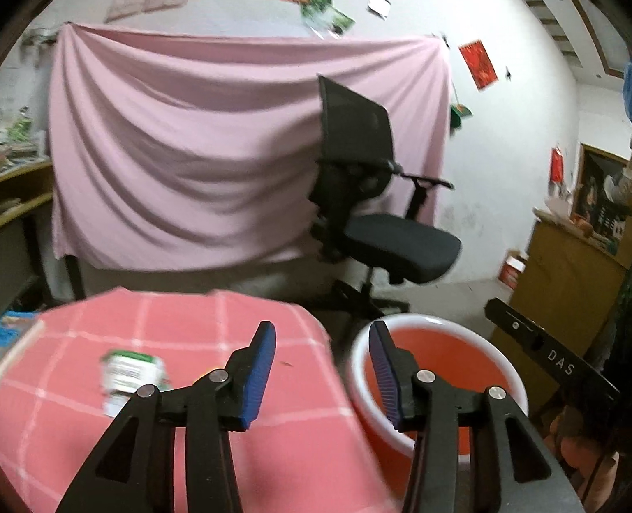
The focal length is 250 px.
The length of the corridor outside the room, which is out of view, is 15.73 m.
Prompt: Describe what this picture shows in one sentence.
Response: A gripper with two black jaws is held out in a room with a covered table, a bucket, an office chair and a large sheet of fabric hanging along the wall.

Prompt: i need the depth for the pink checked tablecloth located at [174, 328]
Roughly is fine.
Response: Maybe 255 mm.

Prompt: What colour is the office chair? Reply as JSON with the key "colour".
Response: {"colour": "black"}

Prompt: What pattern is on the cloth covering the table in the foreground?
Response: Checks made of pale lines

Prompt: I'm trying to figure out how much farther back point [478, 215] is than point [320, 474]. Any idea? Roughly is fine.
Response: 1331 mm behind.

Prompt: For this image, determine the depth of point [409, 171]. Roughly is fine.
Response: It's roughly 1115 mm from the lens.

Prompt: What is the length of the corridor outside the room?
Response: 15.73 m

